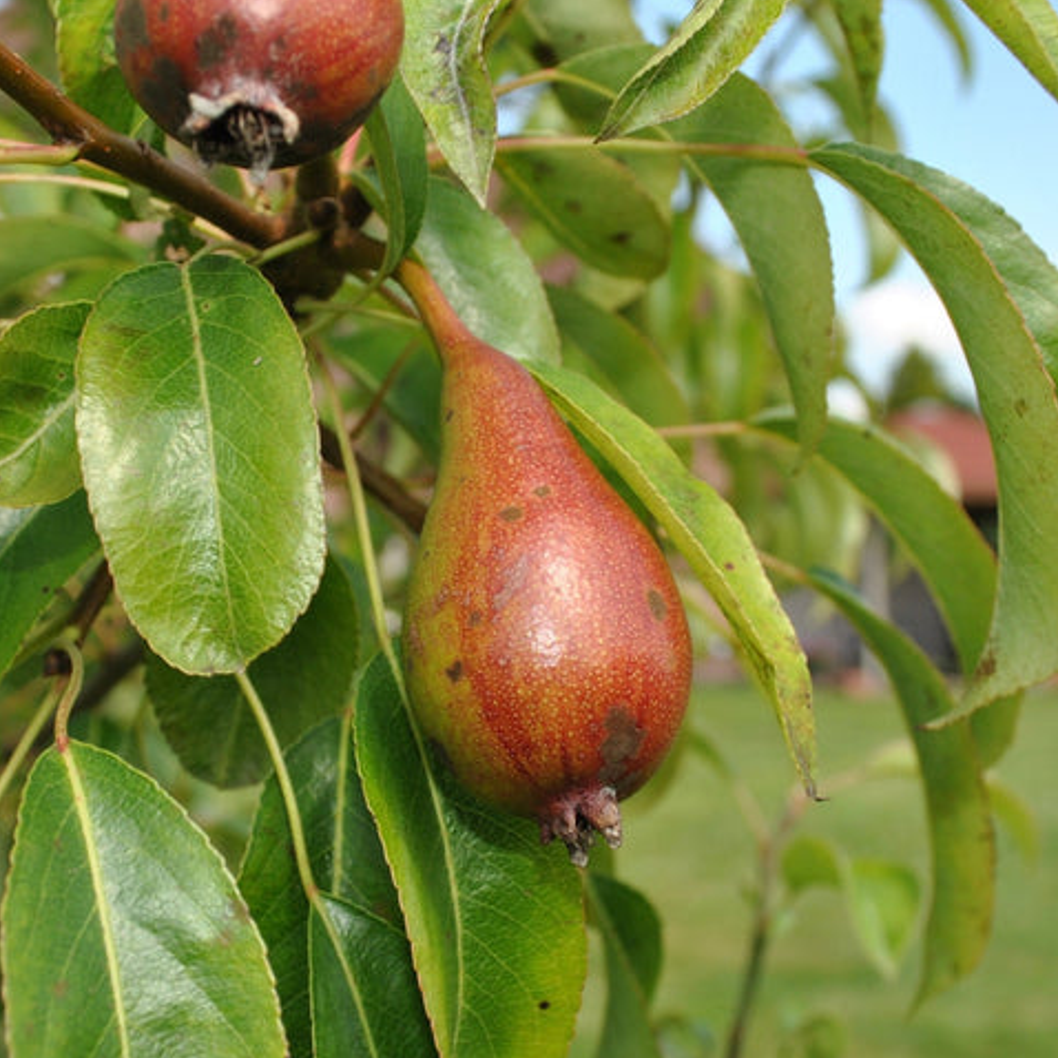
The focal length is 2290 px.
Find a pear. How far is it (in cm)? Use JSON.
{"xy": [536, 607], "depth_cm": 26.0}
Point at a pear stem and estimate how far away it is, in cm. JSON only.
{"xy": [434, 308], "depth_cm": 30.5}
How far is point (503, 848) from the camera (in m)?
0.28
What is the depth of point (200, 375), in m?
0.27
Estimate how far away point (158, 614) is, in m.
0.26
